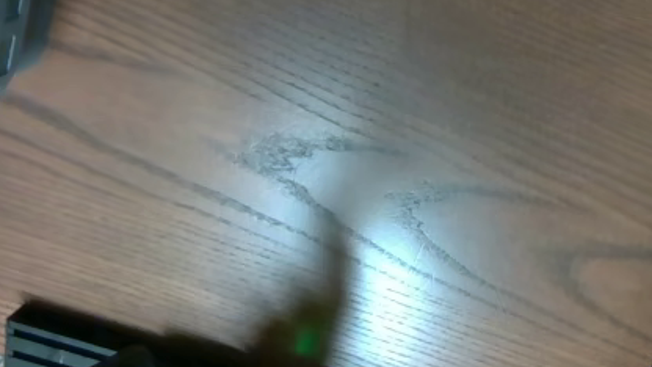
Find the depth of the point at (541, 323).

Close to 345 millimetres.

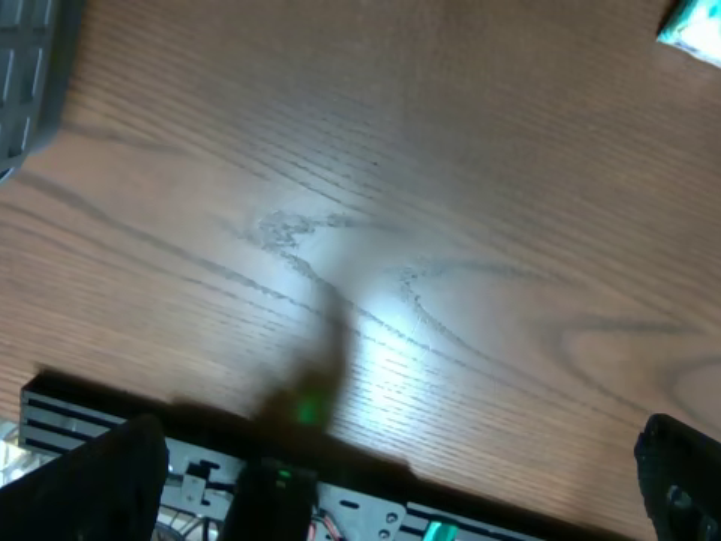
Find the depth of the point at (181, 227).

Close to 338 millimetres.

